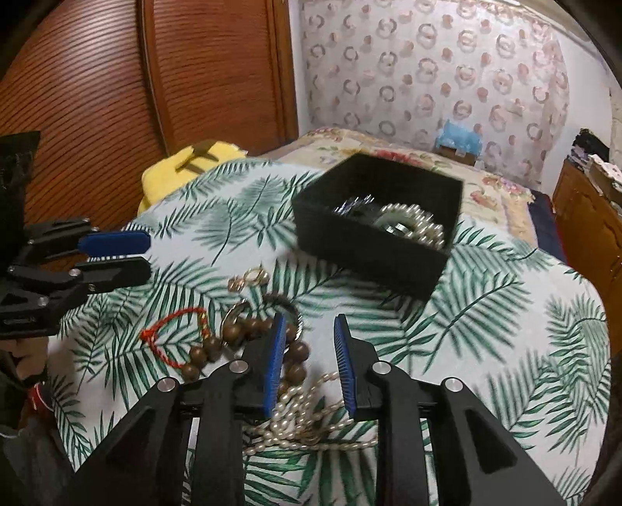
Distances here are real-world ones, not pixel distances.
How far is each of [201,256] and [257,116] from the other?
110.7 cm

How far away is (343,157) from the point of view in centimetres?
108.7

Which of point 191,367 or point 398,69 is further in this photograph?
point 398,69

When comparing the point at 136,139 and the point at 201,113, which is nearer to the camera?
the point at 136,139

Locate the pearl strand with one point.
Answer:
(307, 420)

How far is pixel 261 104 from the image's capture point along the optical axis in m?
1.02

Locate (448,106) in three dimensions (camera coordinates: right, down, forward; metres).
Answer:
(1.090, -1.225, 1.346)

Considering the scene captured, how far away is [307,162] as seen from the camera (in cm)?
100.1

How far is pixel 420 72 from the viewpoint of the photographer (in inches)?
49.86

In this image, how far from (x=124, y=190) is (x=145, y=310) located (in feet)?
2.50

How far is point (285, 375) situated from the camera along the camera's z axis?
13.7cm

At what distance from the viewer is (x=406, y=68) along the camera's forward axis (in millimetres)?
1297

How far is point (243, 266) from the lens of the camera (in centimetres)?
21.9

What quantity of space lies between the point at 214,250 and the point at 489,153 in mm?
2098

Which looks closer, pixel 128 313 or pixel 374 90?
pixel 128 313

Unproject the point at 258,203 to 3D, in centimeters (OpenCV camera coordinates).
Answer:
(-6.6, -7.5, 29.5)

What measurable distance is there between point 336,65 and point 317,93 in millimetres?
354

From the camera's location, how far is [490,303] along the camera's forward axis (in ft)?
0.54
